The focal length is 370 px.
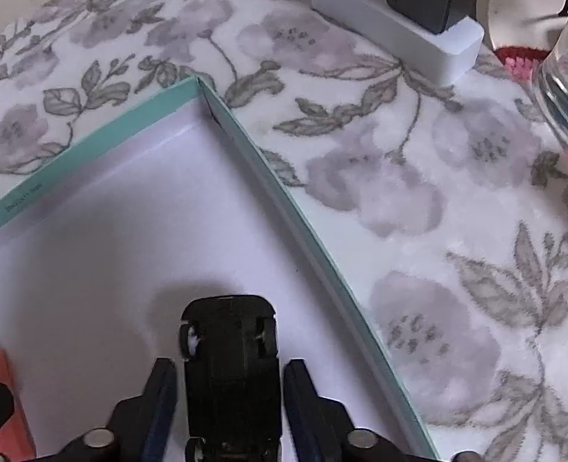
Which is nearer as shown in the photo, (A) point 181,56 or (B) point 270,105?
(B) point 270,105

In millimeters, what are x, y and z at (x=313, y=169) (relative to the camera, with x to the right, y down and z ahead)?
(15, -30, 180)

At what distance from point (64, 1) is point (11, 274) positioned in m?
0.299

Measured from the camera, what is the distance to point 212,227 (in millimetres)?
169

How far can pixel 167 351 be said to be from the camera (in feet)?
0.485

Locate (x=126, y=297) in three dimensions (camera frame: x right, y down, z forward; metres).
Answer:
(-0.072, 0.030, 0.159)

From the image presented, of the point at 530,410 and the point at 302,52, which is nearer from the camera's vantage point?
the point at 530,410

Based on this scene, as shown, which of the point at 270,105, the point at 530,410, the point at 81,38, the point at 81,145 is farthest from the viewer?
the point at 81,38

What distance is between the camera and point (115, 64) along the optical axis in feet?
0.742

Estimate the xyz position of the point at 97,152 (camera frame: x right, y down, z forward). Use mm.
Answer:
(-95, -43, 172)

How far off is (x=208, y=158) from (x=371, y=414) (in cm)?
14.2

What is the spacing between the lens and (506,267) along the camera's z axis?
0.154m

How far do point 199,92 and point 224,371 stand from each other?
0.443 ft

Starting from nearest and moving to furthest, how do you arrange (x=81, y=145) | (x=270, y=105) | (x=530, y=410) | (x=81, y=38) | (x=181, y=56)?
1. (x=530, y=410)
2. (x=81, y=145)
3. (x=270, y=105)
4. (x=181, y=56)
5. (x=81, y=38)

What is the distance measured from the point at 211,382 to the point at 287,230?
0.248 ft

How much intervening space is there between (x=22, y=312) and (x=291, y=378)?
0.153 meters

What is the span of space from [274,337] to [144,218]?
9.4 centimetres

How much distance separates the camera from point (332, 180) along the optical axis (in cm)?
17.7

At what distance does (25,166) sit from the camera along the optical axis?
199 mm

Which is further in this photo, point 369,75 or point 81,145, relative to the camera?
point 369,75

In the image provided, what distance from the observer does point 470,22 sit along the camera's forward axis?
0.182 meters

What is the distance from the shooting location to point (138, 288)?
16.0 cm

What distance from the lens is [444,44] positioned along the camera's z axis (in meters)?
0.177
